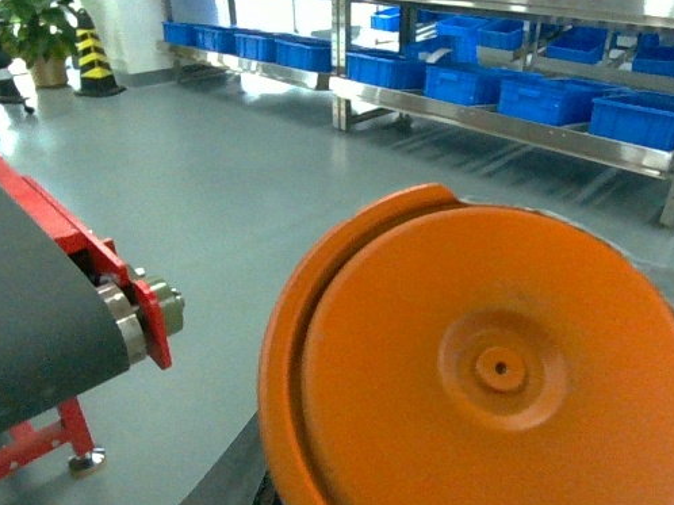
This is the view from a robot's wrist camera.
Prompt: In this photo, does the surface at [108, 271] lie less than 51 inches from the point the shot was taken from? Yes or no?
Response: yes

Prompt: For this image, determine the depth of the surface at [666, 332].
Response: 2.6 inches

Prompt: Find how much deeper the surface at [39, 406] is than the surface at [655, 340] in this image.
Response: 16.5 inches

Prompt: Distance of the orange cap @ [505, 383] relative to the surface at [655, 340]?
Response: 0.8 inches

